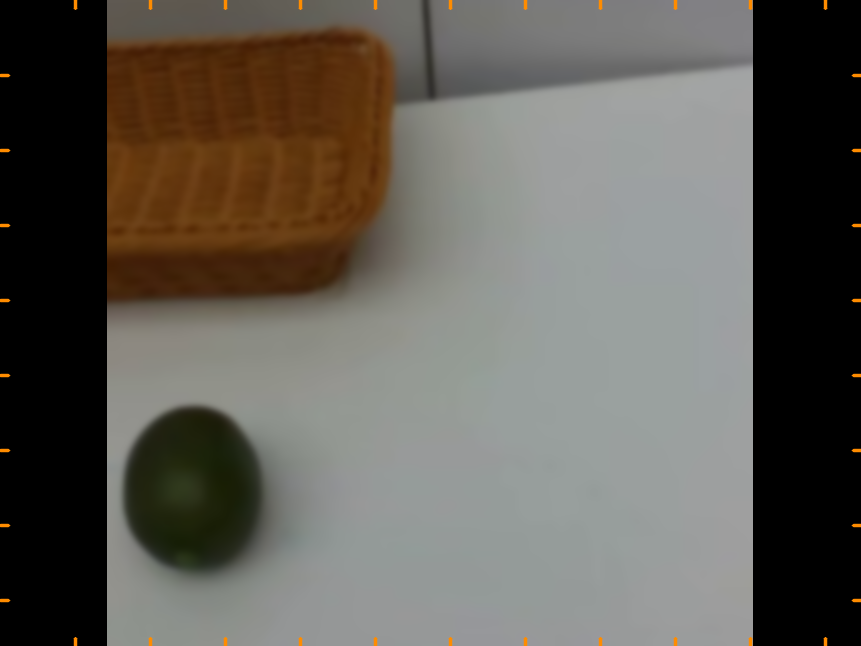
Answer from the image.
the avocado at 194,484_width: 2.2 inches
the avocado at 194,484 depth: 16.1 inches
